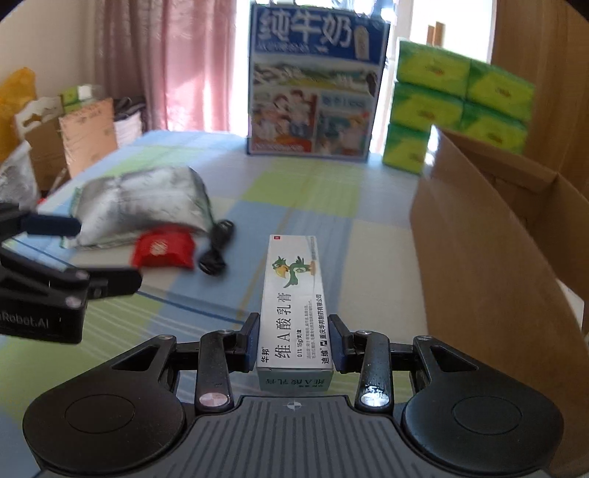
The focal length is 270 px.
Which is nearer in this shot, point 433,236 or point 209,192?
point 433,236

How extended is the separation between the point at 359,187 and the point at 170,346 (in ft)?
1.218

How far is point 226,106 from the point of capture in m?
1.262

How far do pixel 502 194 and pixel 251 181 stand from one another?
35.3cm

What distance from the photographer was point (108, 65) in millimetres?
1144

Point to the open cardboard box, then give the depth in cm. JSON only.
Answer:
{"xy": [489, 249], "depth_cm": 12.8}

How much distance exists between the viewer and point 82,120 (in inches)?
30.85

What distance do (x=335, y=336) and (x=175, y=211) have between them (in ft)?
0.731

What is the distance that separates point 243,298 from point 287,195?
18.3 cm

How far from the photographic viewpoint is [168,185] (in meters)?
0.268

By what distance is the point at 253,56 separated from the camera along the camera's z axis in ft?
1.149

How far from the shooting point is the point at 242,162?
439 millimetres

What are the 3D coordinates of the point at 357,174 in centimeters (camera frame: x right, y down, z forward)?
(10.6, -13.3, 43.5)

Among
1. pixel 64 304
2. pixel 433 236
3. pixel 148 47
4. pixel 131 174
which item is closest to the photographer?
pixel 64 304

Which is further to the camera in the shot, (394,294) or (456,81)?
(456,81)

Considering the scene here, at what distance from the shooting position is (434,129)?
258mm

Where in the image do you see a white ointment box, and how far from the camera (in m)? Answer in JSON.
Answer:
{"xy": [295, 298], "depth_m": 0.141}

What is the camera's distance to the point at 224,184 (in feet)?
1.233

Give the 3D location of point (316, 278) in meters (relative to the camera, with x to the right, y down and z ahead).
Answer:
(0.012, 0.013, 0.150)
